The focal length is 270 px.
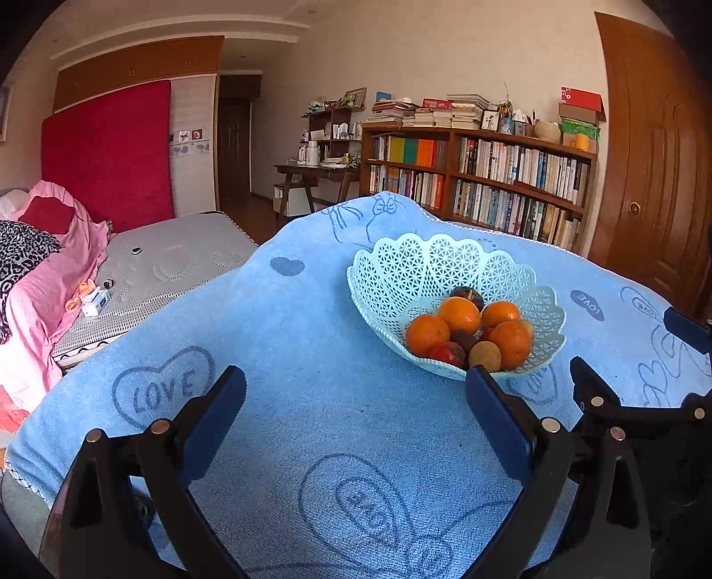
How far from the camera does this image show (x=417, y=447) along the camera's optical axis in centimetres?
15.8

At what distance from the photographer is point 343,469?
14.2 centimetres

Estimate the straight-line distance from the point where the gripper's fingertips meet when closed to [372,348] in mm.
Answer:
108

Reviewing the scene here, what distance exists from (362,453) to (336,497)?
36mm

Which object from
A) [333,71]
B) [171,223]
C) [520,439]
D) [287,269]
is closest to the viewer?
[520,439]

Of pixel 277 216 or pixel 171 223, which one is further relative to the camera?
pixel 277 216

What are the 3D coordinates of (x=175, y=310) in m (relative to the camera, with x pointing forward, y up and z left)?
(0.201, -0.016, 0.154)

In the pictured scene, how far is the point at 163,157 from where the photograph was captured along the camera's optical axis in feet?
7.28

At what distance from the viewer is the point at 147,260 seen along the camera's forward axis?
1.20 m

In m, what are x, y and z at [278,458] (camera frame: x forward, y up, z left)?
(0.142, -0.102, 0.046)

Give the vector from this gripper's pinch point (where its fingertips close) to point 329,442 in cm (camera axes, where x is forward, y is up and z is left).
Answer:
(2.8, -6.2, 1.5)

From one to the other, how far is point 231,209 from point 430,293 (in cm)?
406.3

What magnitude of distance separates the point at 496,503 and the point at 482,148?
158.6 centimetres

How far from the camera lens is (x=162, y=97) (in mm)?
1879

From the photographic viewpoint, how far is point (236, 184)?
474.0 centimetres

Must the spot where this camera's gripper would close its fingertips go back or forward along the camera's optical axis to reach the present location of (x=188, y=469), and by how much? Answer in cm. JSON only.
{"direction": "back", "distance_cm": 7.4}

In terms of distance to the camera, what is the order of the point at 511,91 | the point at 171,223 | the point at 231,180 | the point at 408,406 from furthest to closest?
the point at 231,180
the point at 171,223
the point at 511,91
the point at 408,406

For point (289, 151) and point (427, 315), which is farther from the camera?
point (289, 151)

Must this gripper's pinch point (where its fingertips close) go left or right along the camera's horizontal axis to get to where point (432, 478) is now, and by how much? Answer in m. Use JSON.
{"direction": "right", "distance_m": 0.050}

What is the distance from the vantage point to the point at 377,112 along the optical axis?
1.69 metres

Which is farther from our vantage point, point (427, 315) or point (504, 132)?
point (504, 132)

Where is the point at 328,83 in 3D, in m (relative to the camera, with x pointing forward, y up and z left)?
(2.328, 2.250, 0.266)

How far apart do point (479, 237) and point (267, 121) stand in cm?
467.8

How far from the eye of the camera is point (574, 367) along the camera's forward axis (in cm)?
12.1

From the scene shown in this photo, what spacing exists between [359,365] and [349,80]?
280.7cm

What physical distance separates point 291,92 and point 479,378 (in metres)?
4.15

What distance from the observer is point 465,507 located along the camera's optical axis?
11.5 centimetres
